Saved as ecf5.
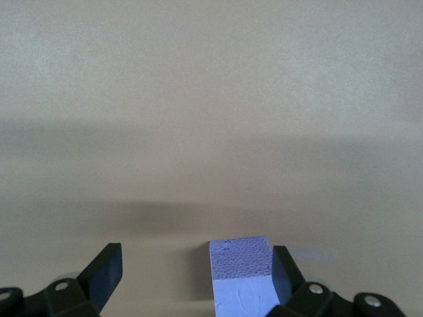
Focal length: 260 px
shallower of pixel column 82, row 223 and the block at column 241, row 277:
The block at column 241, row 277.
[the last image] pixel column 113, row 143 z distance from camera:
23.6 cm.
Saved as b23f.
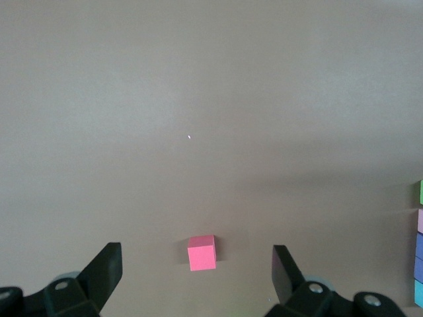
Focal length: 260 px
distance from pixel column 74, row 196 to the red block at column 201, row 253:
35.0 cm.
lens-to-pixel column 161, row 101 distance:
60.6 cm.
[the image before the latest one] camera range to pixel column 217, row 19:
21.8 cm.
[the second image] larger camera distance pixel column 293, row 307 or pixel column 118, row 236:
Pixel column 118, row 236.
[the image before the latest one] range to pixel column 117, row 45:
21.8 cm.
